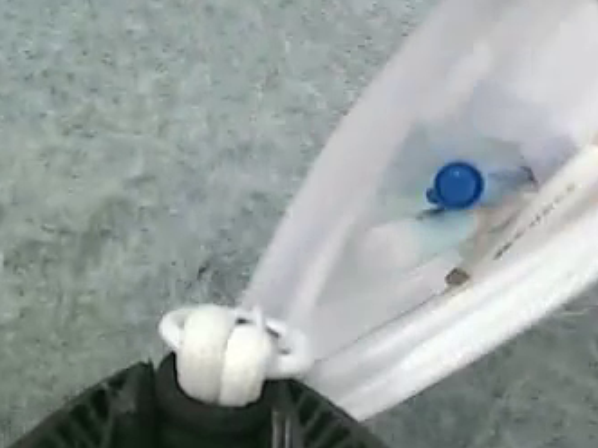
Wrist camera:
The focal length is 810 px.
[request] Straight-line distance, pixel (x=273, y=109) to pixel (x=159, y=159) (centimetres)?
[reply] Around 6.6 cm, point to point.
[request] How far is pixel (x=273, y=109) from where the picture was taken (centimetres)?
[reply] Estimated at 36.6 cm.
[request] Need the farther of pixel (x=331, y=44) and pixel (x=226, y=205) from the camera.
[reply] Pixel (x=331, y=44), by depth.
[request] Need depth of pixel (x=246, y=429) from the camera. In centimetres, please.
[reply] Estimated at 12.2 cm.
